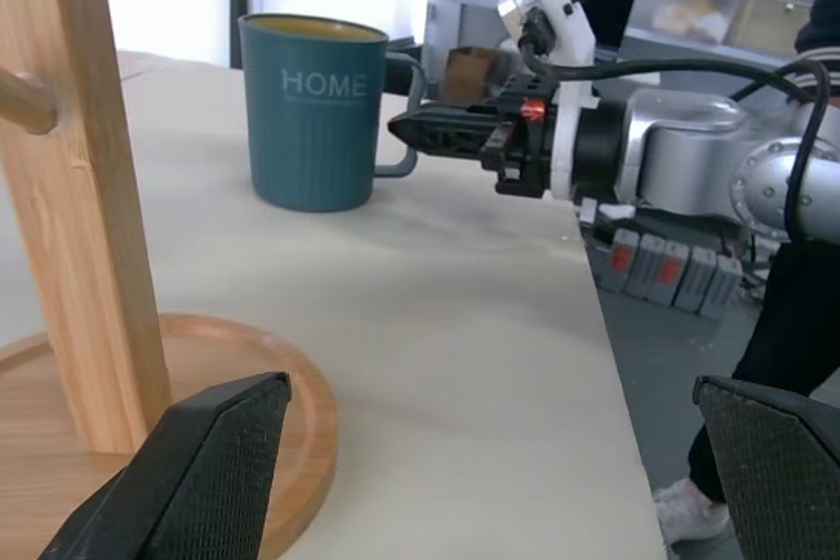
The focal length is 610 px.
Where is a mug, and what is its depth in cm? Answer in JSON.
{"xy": [314, 113], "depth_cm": 33.8}
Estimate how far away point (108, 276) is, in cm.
14.8
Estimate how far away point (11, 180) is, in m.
0.134
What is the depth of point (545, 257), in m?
0.378
